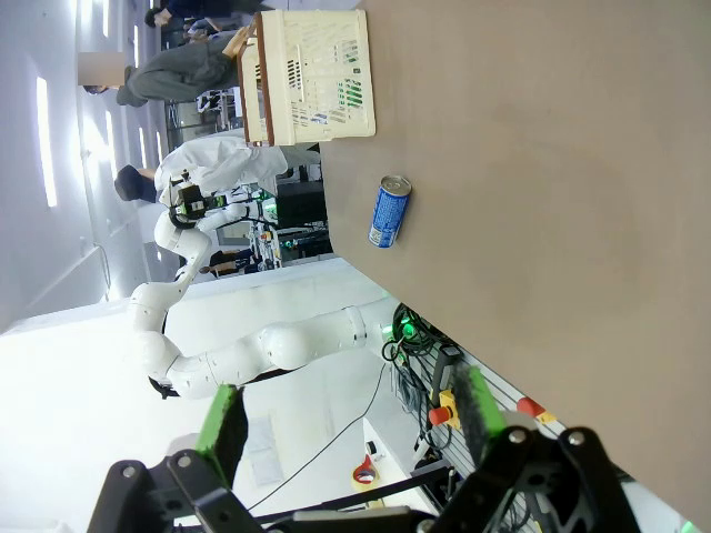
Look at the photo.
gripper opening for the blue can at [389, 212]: 0.053 m.
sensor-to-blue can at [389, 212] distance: 0.661 m.
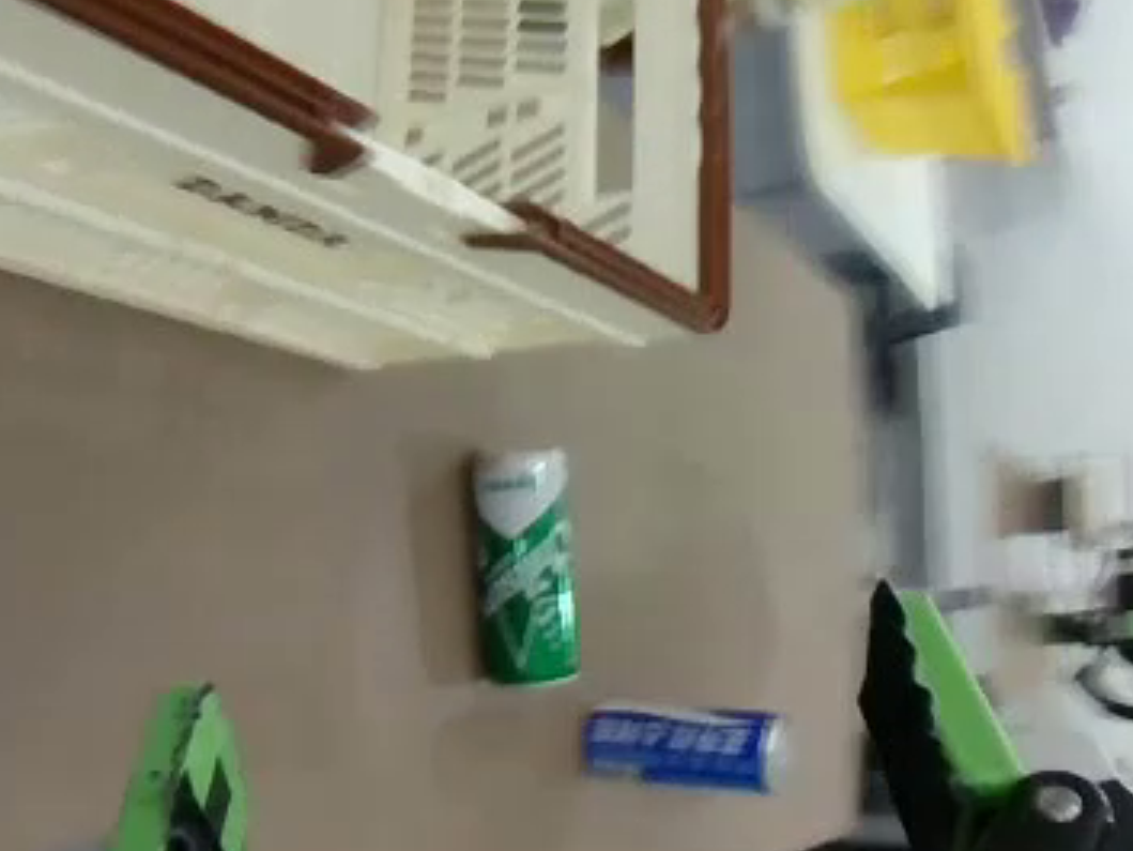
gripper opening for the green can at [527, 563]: 0.056 m.
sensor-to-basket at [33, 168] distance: 0.323 m.
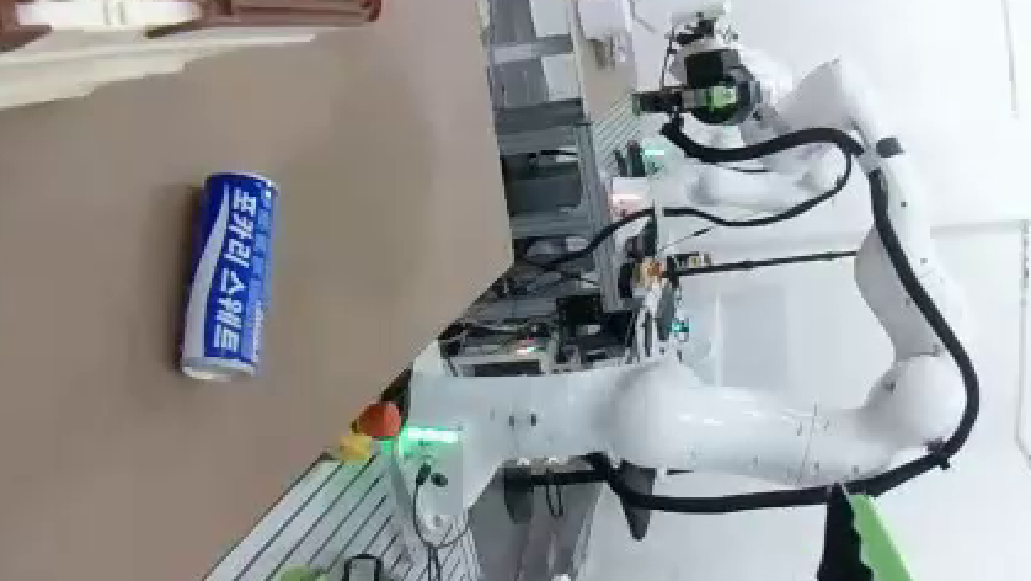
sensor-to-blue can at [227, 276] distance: 0.553 m.
